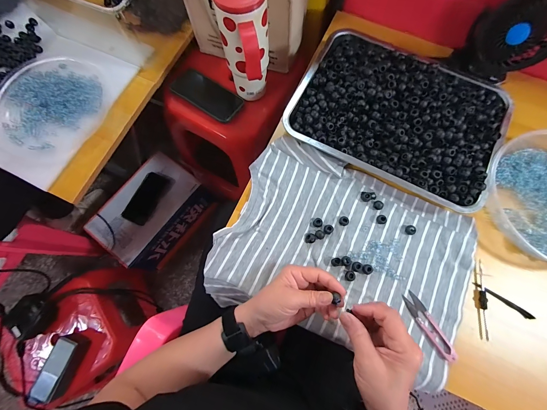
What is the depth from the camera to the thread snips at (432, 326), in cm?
37.6
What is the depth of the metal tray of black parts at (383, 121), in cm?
44.1
